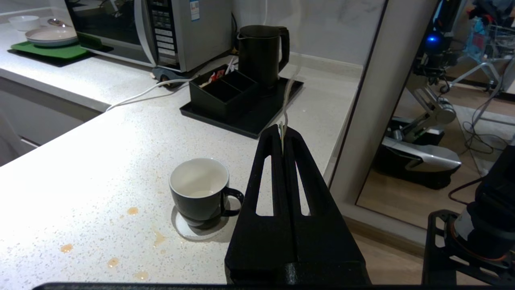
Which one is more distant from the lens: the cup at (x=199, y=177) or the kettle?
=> the kettle
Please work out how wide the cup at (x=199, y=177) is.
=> approximately 9 cm
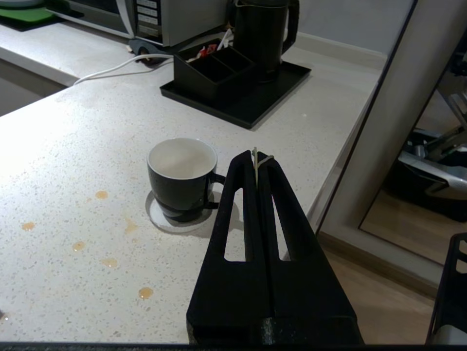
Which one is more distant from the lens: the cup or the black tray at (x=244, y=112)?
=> the black tray
